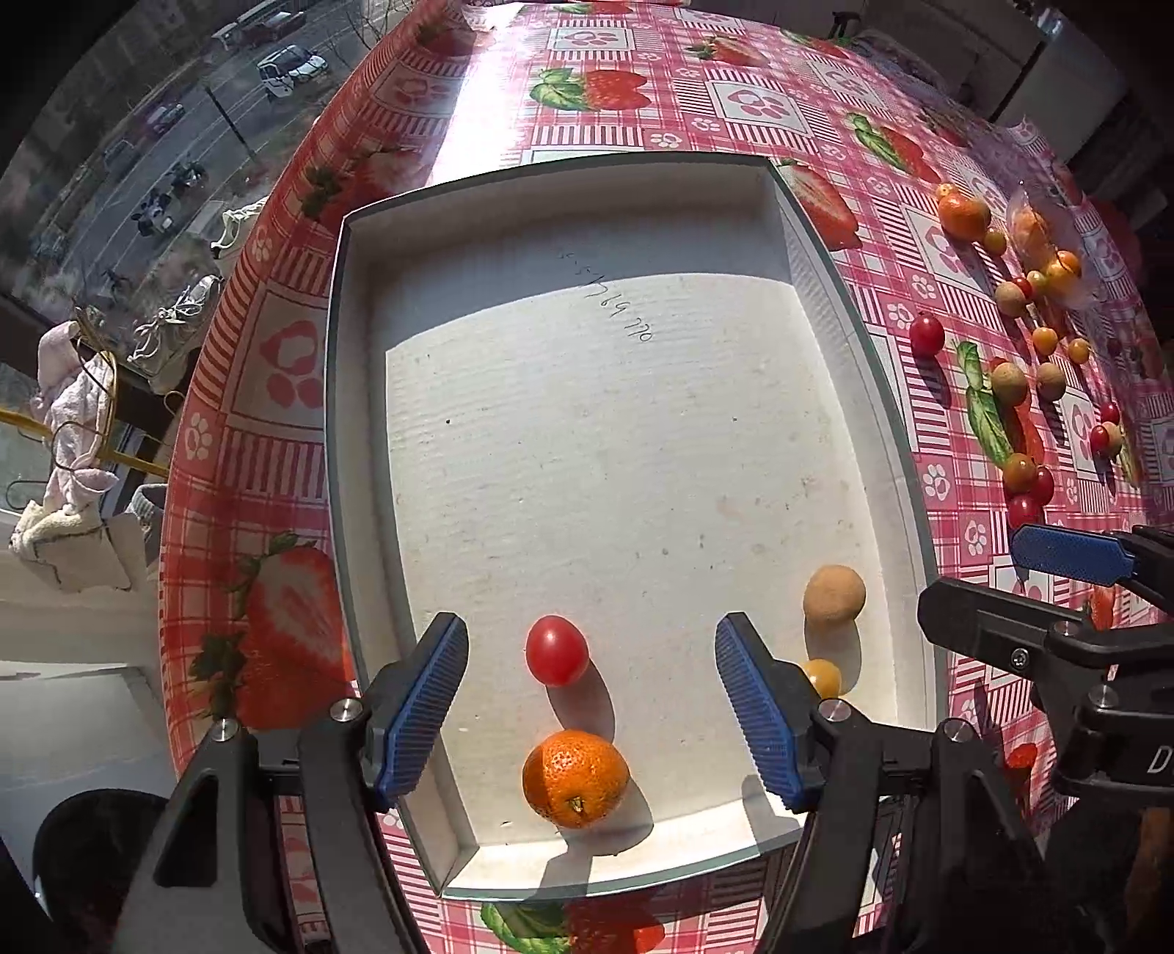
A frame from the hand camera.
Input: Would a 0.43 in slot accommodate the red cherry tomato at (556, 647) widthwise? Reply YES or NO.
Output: NO.
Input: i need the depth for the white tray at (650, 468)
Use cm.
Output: ~17 cm.
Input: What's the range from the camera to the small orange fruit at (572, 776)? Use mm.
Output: ~127 mm.
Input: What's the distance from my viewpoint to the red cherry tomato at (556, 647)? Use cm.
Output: ~14 cm.
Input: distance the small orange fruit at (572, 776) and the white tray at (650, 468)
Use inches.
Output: ~4 in.
